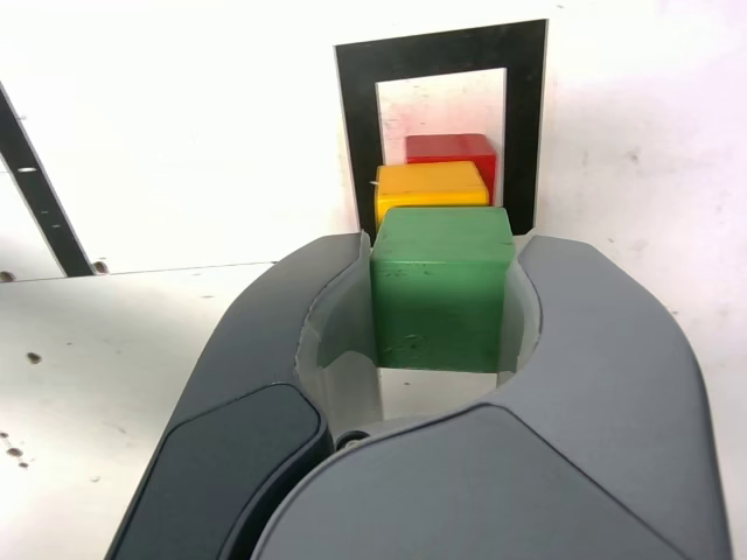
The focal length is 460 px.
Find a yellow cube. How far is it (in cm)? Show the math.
Pixel: (449, 183)
Edge pixels: (376, 196), (480, 177)
Apparent size = sqrt((480 - 376)^2 + (196 - 177)^2) = 106 px
True size ≈ 4.1 cm
Distance = focal length * true size / apparent size = 460 * 4.1 / 106 = 17.8 cm
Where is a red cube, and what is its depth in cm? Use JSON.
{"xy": [434, 148], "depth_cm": 21.0}
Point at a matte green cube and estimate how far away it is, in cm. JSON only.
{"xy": [441, 268], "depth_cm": 11.7}
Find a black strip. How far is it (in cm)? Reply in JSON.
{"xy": [68, 244], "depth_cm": 27.3}
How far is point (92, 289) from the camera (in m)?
0.29
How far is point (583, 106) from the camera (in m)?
0.22
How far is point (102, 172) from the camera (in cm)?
24.9
